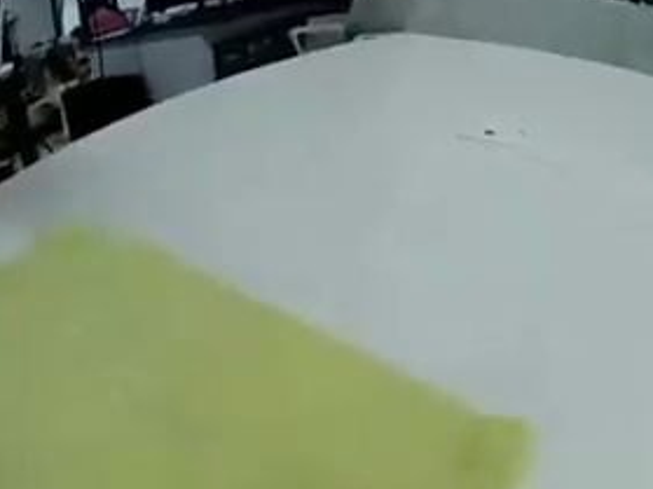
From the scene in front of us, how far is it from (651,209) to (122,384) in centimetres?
36.1

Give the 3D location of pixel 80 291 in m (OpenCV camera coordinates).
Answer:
(-0.155, 0.023, 0.282)

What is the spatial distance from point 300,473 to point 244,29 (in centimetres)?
227.6

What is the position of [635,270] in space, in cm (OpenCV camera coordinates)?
(17.8, 1.0, 24.7)

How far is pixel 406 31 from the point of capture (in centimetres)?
205.0

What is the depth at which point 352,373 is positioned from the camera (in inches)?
7.95

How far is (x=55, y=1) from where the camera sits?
15.983 ft

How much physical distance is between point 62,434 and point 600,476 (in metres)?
0.22

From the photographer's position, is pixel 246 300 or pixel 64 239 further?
pixel 64 239

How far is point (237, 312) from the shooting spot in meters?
0.25

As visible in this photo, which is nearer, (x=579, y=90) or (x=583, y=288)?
(x=583, y=288)

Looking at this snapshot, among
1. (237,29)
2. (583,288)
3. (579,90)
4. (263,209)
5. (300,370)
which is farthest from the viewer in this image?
(237,29)

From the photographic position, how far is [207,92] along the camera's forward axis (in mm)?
700

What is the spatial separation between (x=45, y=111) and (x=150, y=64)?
2260mm

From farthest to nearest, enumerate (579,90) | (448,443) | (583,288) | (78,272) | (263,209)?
(579,90), (263,209), (78,272), (583,288), (448,443)

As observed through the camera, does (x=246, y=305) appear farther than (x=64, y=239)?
No

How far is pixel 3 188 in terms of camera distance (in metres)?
0.50

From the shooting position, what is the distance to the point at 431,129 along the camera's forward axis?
462 millimetres

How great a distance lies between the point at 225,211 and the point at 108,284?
3.92 inches

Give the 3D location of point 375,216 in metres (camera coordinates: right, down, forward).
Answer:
(0.031, -0.018, 0.319)

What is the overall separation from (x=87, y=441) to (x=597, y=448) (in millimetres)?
209

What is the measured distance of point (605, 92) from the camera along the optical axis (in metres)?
0.62

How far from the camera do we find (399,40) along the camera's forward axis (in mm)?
1005
